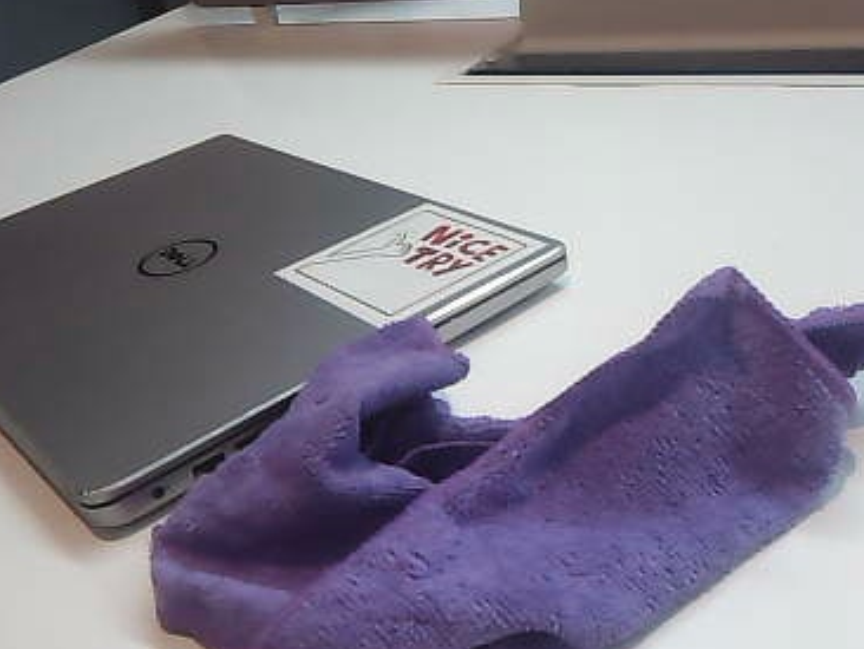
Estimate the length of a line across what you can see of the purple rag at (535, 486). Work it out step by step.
Physical size ≈ 21.0 cm
Opposite edges: (155, 548), (842, 437)
Size in pixels = √((842 - 155)² + (548 - 437)²) = 696 px
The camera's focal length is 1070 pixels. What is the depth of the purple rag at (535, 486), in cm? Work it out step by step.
Distance from the camera = focal length · physical size / size in pixels = 1070 · 21.0 / 696 = 32.3 cm
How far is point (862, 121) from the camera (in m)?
0.565
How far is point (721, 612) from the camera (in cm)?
29.6
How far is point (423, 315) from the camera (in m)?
0.433
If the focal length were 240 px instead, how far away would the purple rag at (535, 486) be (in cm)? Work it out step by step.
Distance from the camera = focal length · physical size / size in pixels = 240 · 21.0 / 696 = 7.2 cm
